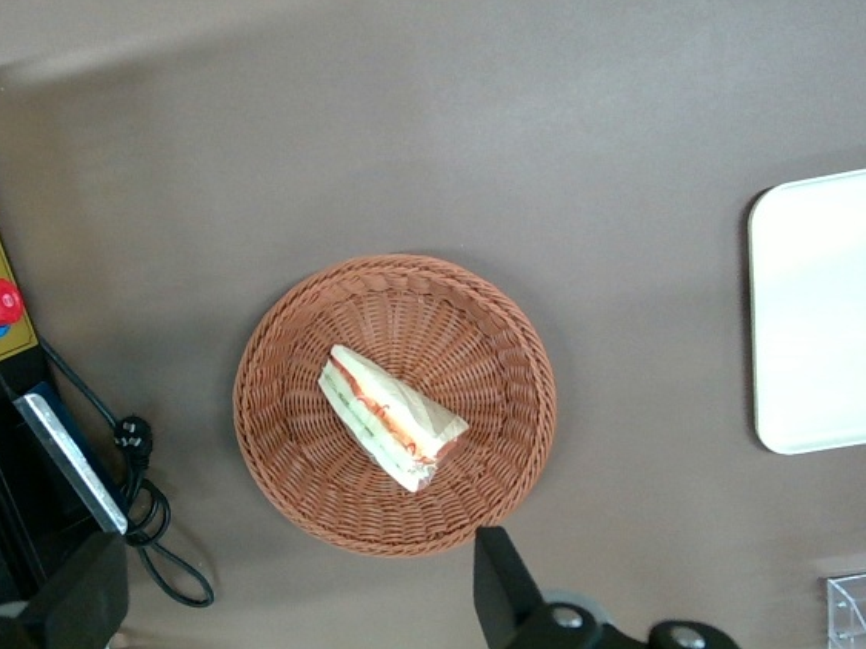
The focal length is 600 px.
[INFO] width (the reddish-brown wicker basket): 12in
